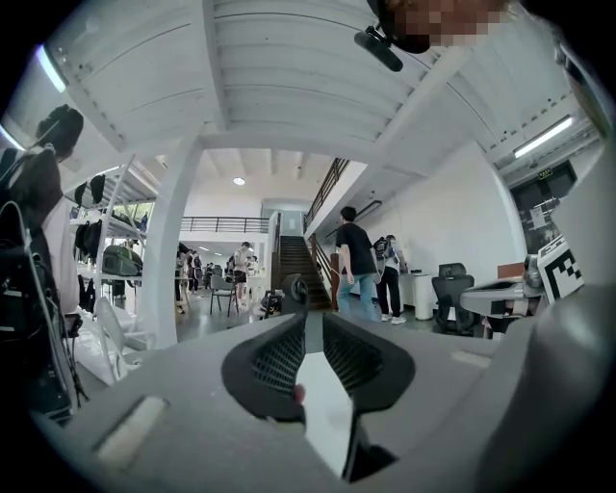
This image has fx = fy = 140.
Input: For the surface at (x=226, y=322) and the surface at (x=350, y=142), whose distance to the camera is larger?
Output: surface at (x=226, y=322)
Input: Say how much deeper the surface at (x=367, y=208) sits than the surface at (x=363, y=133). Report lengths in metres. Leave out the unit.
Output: 1.45
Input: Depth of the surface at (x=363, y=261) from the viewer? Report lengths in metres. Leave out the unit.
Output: 1.59
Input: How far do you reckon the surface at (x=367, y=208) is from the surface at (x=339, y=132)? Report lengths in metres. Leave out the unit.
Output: 1.83
